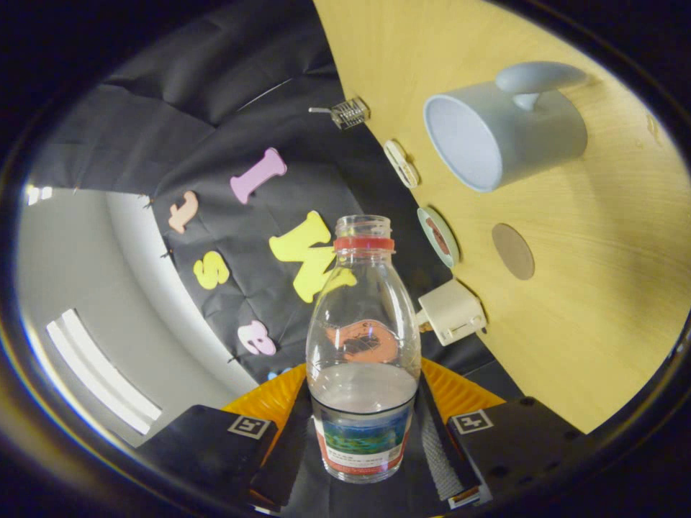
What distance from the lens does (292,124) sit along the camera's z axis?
0.83m

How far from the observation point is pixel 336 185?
86.0 cm

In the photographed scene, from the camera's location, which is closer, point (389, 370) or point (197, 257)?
point (389, 370)

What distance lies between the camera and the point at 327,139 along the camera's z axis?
82.1 cm

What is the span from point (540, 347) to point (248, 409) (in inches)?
17.11

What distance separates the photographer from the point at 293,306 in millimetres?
1066

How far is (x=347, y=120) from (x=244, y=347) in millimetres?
1402

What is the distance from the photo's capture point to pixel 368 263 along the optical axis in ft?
0.35

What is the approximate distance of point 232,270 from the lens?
3.604 ft

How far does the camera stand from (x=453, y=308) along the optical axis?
0.57 meters

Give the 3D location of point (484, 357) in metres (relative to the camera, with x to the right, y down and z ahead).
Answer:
(0.647, 0.528, 0.881)

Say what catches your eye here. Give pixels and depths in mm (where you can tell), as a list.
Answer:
- grey cup (504, 136): 81 mm
- wooden table (584, 324)
- rimmed round dish (437, 237)
- small white disc (402, 164): 595 mm
- cream box (451, 312): 568 mm
- round brown coaster (514, 251): 273 mm

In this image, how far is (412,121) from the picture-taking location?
0.35 m

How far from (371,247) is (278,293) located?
1029mm

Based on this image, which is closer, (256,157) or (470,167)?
(470,167)

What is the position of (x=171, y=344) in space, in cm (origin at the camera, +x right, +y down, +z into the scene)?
(-141.9, 75.8, 139.3)

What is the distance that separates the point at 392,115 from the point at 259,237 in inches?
31.50

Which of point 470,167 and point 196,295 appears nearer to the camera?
point 470,167
